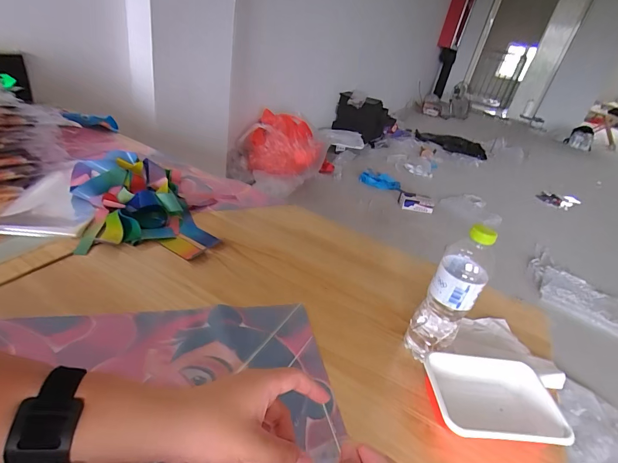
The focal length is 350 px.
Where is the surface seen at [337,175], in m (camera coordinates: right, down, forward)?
(0.205, -0.402, 2.486)

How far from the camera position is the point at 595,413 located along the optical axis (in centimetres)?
107.0

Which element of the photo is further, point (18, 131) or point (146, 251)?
point (18, 131)

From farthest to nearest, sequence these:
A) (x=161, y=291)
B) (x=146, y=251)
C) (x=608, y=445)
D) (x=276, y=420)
(x=608, y=445) → (x=146, y=251) → (x=161, y=291) → (x=276, y=420)

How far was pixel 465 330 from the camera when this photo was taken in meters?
0.581

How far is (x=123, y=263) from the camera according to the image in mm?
601

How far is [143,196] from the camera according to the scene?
2.367 feet

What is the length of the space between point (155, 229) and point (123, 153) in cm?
36.4

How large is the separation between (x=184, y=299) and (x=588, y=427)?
4.010 feet

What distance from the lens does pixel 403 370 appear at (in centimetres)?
49.0

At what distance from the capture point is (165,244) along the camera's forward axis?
2.121 feet

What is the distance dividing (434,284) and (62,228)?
64.6cm

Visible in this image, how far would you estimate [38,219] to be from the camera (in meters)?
0.649

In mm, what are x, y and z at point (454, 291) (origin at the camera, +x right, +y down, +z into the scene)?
(180, 74, 426)

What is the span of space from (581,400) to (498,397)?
919mm

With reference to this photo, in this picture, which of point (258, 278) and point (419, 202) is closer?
point (258, 278)

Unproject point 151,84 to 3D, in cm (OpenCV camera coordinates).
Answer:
(-82.6, -77.1, 181.8)

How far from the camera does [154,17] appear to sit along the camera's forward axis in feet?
6.699

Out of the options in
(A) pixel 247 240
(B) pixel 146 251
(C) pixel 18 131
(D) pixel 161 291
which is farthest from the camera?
(C) pixel 18 131

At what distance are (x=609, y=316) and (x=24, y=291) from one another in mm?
2097

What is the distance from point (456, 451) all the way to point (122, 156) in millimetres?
946

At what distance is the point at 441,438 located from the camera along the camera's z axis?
419 mm

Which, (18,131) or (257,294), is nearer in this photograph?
(257,294)
